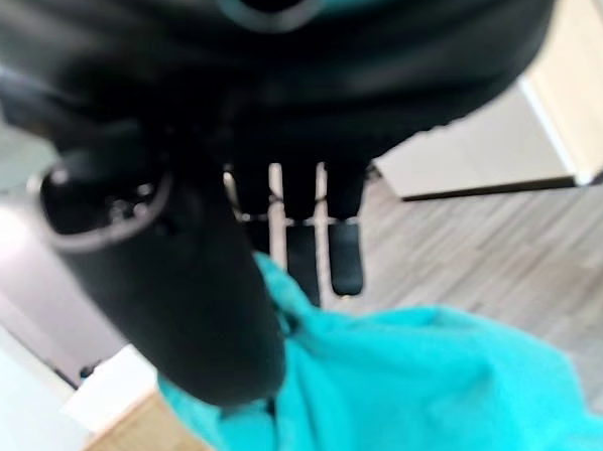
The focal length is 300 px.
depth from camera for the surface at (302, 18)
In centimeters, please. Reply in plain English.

The depth is 4.3 cm.

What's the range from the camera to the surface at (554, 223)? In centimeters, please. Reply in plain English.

I'd say 115.1 cm.

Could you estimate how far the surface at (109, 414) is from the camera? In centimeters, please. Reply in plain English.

It's roughly 106.1 cm from the lens.

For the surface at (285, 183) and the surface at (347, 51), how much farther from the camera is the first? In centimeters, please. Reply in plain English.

The surface at (285, 183) sits 7.2 cm further back.

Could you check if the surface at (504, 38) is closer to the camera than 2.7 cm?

no

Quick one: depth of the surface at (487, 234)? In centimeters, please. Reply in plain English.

It's about 138.0 cm away.

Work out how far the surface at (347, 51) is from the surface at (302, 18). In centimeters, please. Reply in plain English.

About 0.9 cm, straight-line.

